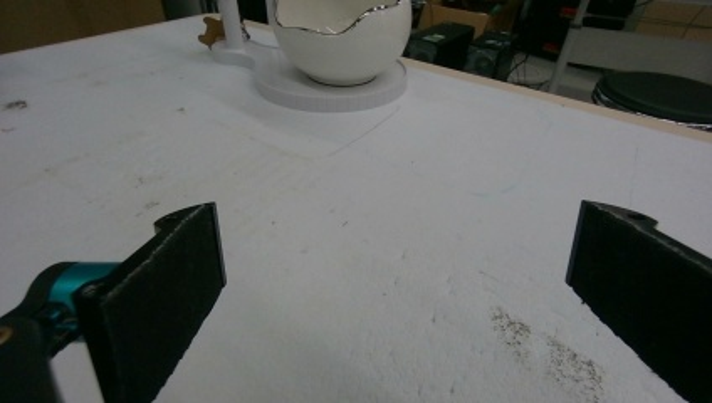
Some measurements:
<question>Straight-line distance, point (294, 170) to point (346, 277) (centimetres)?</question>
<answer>10.8</answer>
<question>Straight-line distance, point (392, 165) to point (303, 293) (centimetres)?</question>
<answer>13.2</answer>
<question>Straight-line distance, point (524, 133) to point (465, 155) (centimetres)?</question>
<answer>7.5</answer>
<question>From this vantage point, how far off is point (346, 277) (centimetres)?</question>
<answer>19.6</answer>
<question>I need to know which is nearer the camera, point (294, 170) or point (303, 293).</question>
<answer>point (303, 293)</answer>
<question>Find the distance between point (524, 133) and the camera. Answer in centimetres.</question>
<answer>32.8</answer>
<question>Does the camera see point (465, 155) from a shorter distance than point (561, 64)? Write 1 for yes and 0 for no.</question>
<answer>1</answer>
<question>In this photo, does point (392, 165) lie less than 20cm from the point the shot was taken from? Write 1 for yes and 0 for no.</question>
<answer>0</answer>
